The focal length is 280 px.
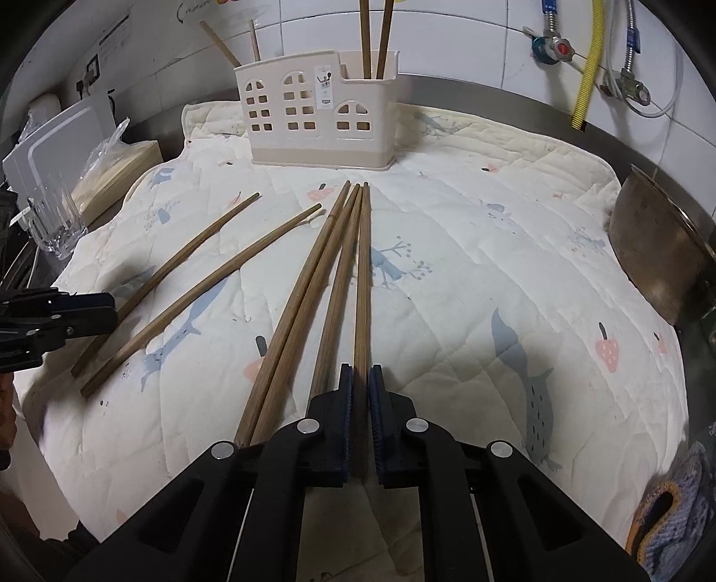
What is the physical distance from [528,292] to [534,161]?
256mm

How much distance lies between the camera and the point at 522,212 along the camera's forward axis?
0.231 metres

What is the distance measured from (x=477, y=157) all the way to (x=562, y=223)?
5.83 inches

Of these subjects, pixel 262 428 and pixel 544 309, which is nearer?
pixel 262 428

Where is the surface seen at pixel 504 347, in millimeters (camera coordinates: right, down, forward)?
(80, 23, 134)

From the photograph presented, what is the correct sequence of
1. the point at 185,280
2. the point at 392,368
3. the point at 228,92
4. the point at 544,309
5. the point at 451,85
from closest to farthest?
the point at 392,368, the point at 544,309, the point at 185,280, the point at 451,85, the point at 228,92

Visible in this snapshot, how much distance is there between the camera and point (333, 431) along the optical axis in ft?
0.248

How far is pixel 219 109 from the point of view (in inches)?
13.01

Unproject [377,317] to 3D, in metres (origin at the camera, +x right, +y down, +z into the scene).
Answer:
(0.011, 0.007, 0.150)

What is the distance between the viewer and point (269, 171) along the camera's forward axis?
29.7 cm

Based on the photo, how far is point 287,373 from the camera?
0.127 metres

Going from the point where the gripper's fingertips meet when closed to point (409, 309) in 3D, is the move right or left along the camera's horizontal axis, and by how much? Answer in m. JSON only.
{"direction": "right", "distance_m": 0.028}

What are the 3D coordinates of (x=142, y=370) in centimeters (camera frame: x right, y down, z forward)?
(-13.1, 4.0, 12.7)

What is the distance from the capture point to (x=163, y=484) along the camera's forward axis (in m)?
0.085

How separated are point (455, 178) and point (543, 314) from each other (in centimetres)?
19.5

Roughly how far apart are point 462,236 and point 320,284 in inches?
4.63

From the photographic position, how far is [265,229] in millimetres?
212

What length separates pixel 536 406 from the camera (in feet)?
0.361

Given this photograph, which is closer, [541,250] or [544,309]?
[544,309]

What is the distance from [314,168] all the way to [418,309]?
231 millimetres

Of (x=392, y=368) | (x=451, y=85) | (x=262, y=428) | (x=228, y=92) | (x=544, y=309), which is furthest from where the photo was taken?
(x=228, y=92)

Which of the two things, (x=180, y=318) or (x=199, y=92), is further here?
(x=199, y=92)

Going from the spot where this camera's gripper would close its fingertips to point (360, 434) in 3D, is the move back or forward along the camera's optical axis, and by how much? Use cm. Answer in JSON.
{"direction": "back", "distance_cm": 2.1}

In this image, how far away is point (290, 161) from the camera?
0.984 feet

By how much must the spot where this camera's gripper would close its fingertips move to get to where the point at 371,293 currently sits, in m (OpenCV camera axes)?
(0.007, -0.043, 0.033)

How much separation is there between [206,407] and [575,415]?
190 mm

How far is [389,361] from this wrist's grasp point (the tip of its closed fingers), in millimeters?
18
